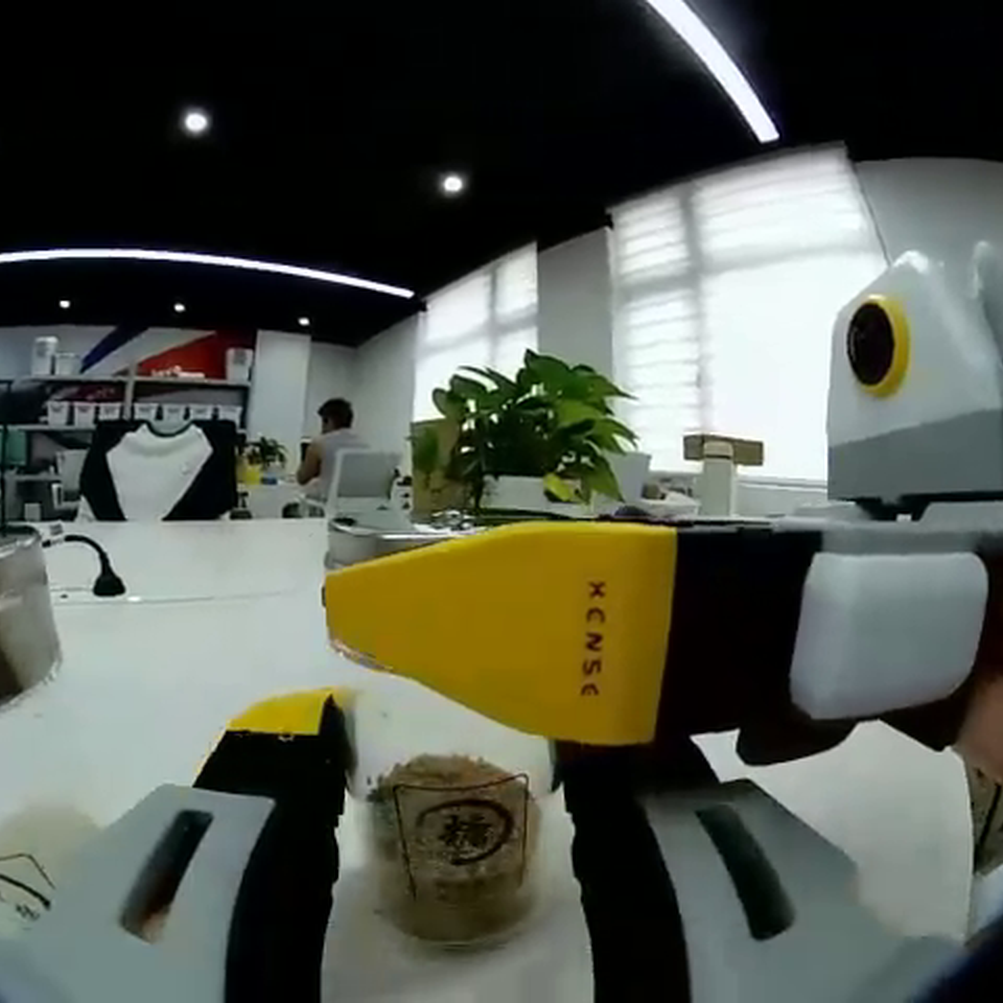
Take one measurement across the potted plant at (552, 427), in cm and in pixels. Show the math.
Actual span ≈ 29.9 cm
Opposite edges: (455, 440), (615, 419)
Span in the image = √((615 − 455)² + (440 − 419)²) = 161 px
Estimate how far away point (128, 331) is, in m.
3.730
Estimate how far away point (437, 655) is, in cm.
5.5
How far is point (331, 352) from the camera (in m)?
5.090
